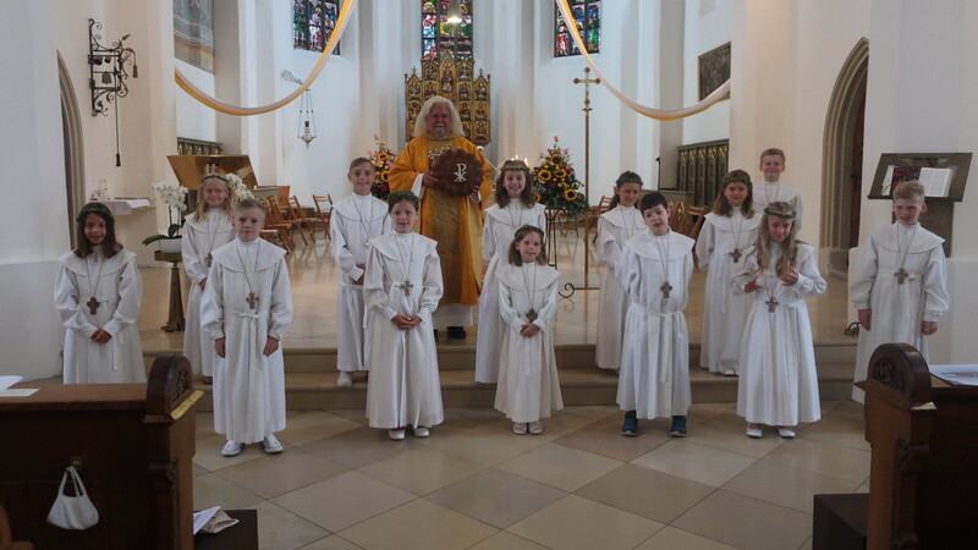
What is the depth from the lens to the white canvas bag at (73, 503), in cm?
244.7
